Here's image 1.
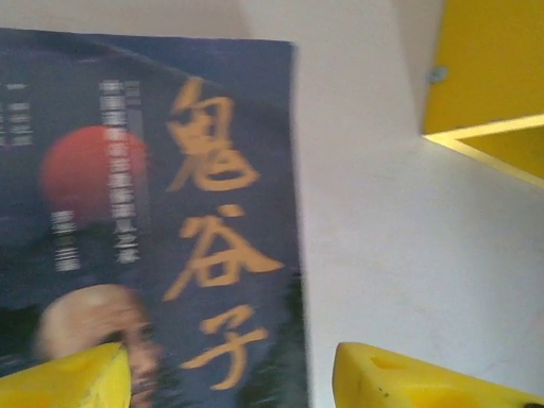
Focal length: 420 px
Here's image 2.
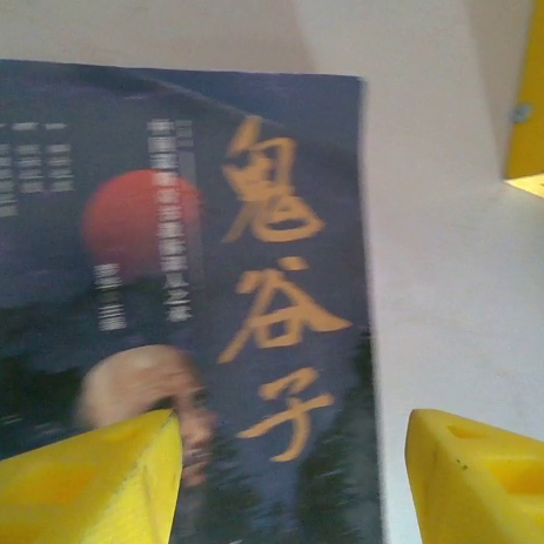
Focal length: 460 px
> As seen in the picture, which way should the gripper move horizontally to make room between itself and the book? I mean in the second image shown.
right
